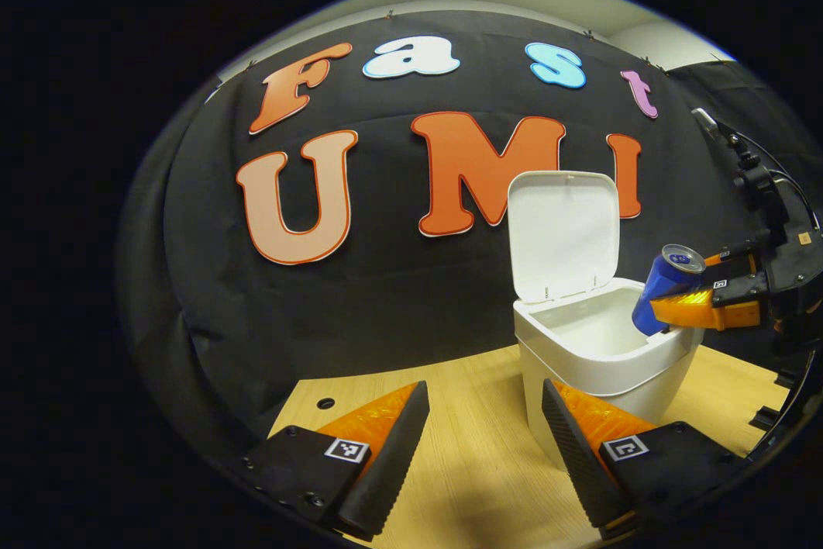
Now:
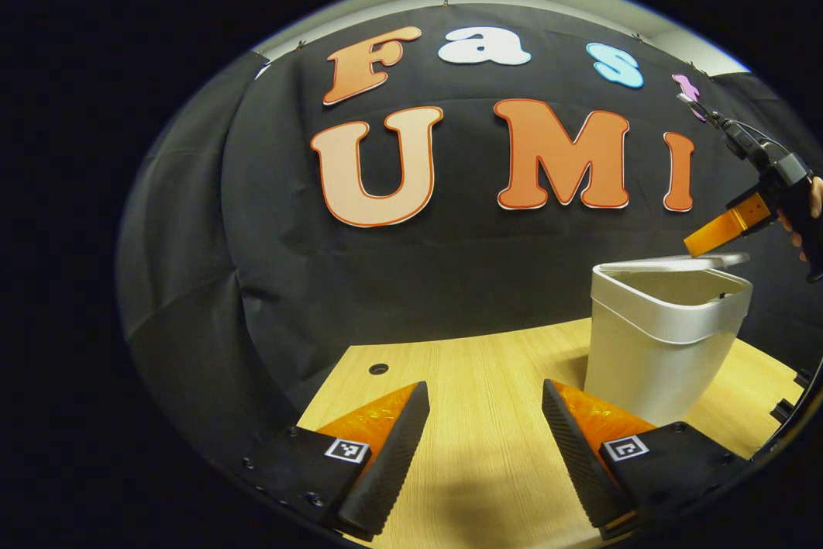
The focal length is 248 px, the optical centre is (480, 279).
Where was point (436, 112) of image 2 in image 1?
[351, 136]
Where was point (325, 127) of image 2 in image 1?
[249, 159]
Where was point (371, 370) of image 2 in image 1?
[319, 404]
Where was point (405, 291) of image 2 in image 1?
[338, 327]
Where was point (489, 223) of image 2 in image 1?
[414, 252]
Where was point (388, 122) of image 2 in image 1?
[304, 150]
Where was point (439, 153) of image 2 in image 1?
[354, 180]
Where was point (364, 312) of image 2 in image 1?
[304, 348]
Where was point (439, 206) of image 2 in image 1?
[360, 238]
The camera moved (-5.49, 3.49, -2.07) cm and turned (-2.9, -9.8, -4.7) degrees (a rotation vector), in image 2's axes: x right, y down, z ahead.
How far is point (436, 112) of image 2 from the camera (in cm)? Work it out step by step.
Match in image 1: (351, 136)
Lens distortion: too large to triangulate
Depth by eye: about 33.8 cm
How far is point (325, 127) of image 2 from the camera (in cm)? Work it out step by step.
Match in image 1: (249, 159)
Lens distortion: too large to triangulate
Depth by eye: about 32.0 cm
